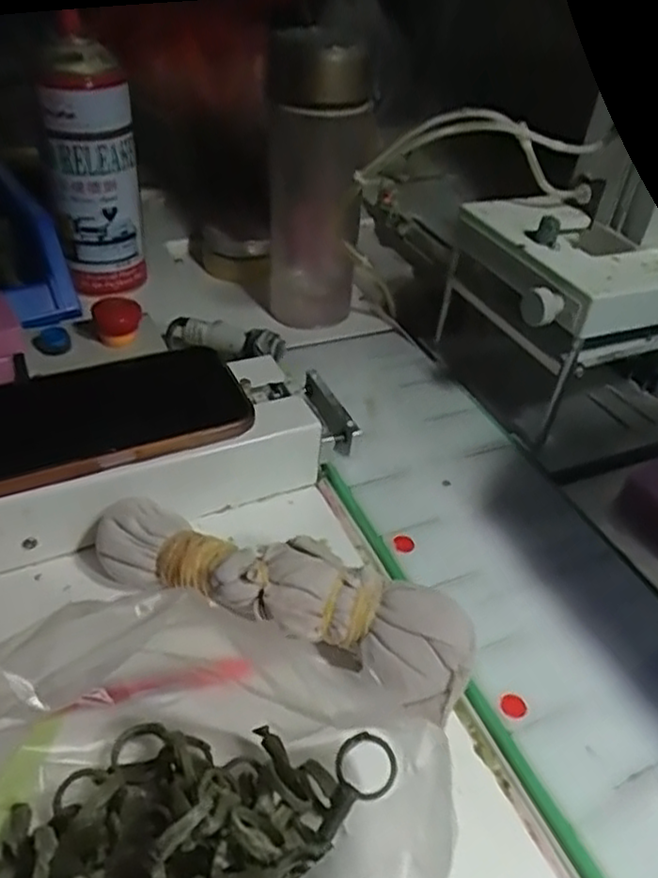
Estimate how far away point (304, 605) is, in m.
0.291
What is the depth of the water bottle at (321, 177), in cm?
49.2
